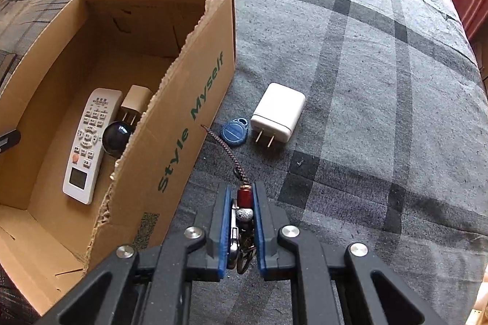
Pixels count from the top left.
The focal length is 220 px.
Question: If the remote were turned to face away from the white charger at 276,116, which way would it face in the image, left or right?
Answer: Left.

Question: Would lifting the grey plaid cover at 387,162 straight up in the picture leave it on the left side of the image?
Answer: No.

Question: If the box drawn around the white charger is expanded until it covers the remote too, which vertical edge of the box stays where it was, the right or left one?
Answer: Right.

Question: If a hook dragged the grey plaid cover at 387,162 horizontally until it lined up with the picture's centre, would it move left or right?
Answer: Left.

